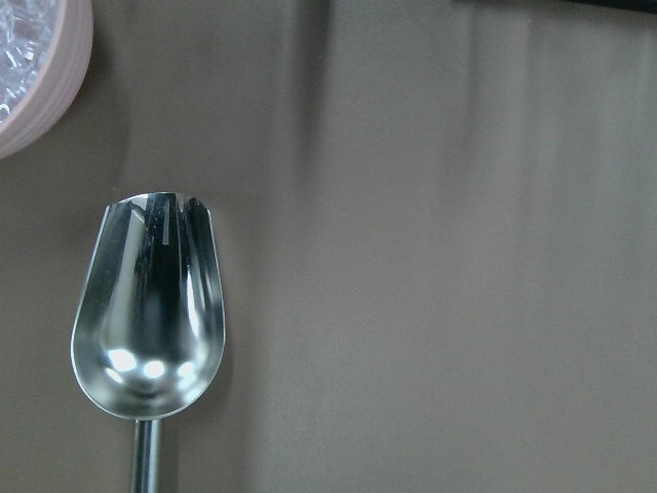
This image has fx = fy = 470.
The z-distance from the camera to pixel (290, 453) is 34.8 centimeters.
Seen from the camera, pixel (514, 217) lies at a depth of 34.1 centimeters.
The real-world distance between pixel (514, 217) and pixel (285, 367) is approximately 19.7 centimeters.
The estimated depth of pixel (139, 406) from the camera is 30.1 centimeters.
Seen from the camera, pixel (287, 305) lies at a depth of 34.3 centimeters.
The real-world distance between pixel (287, 305) and pixel (139, 406) is approximately 11.6 centimeters.
Pixel (285, 367) appears at a camera distance of 34.5 centimeters.
